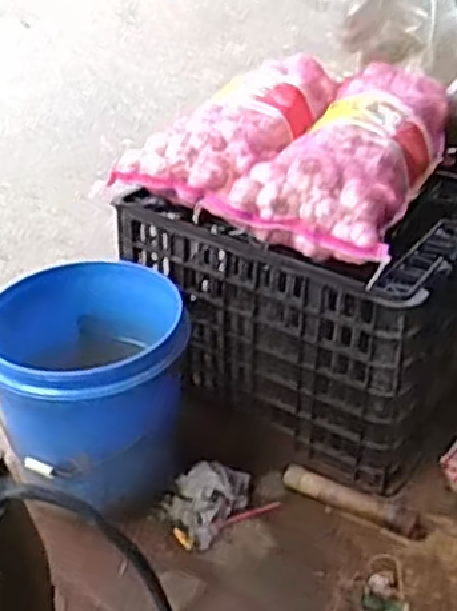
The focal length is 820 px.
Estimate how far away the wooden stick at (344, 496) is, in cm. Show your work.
Edge pixels: (283, 472), (424, 531)
Actual size ≈ 20.2 cm
Size in pixels = √((424 - 283)² + (531 - 472)²) = 153 px
Distance = focal length × actual size / size in pixels = 820 × 20.2 / 153 = 108.3 cm
